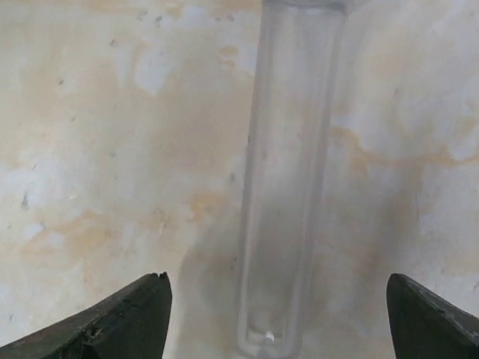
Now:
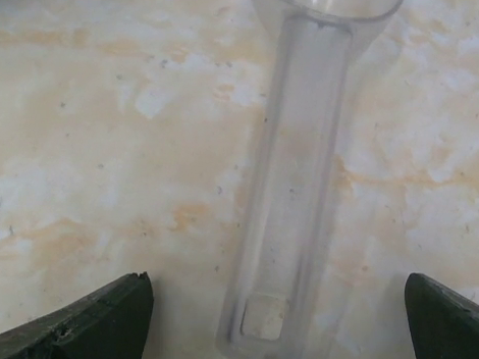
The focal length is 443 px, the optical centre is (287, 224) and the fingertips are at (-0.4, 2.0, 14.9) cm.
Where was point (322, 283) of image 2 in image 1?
[335, 271]
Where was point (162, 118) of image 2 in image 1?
[165, 94]
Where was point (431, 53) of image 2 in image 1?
out of view
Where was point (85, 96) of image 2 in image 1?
[81, 69]
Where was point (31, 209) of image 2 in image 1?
[55, 203]
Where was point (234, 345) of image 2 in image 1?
[242, 341]
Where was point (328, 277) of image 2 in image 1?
[341, 266]
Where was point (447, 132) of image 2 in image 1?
[476, 97]
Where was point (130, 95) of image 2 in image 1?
[128, 65]
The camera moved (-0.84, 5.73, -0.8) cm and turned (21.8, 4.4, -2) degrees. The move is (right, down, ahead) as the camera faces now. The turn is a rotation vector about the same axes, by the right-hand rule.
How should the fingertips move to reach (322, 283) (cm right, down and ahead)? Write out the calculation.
Match in image 1: (335, 271)
Lens distortion: small
With the camera's turn undone = (335, 271) rotated by (-21.8, -4.4, 2) degrees = (299, 459)
Disparity in y = 459 - 283 = 176 px
Pixels from centre = 459 - 224 = 235 px
Depth = (focal length · move down - pixels from centre · move ahead) / disparity = (443 · 5.73 - 235 · (-0.8)) / 176 = (2538.39 - (-188)) / 176 = 2726.39 / 176 = 15.5 cm
Right of the camera = (x - centre x) · depth / focal length = (322 - 287) · 15.5 / 443 = 1.2 cm
Down from the camera = (y - centre y) · depth / focal length = (283 - 224) · 15.5 / 443 = 2.1 cm
From the fingertips = (right, down, depth) - fingertips = (1.2, 2.1, 15.5) - (-0.4, 2.0, 14.9) = (1.6, 0.1, 0.6) cm
Between the fingers? yes
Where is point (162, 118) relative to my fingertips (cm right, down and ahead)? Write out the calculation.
Match in image 1: (165, 94)
Lens distortion: small
With the camera's turn undone = (165, 94) rotated by (-21.8, -4.4, 2) degrees = (134, 261)
Disparity in y = 261 - 118 = 143 px
Pixels from centre = 261 - 224 = 37 px
Depth = (focal length · move down - pixels from centre · move ahead) / disparity = (443 · 5.73 - 37 · (-0.8)) / 143 = (2538.39 - (-29.6)) / 143 = 2567.99 / 143 = 18.0 cm
Right of the camera = (x - centre x) · depth / focal length = (162 - 287) · 18.0 / 443 = -5.1 cm
Down from the camera = (y - centre y) · depth / focal length = (118 - 224) · 18.0 / 443 = -4.3 cm
From the fingertips = (right, down, depth) - fingertips = (-5.1, -4.3, 18.0) - (-0.4, 2.0, 14.9) = (-4.7, -6.3, 3.1) cm
Between the fingers? no
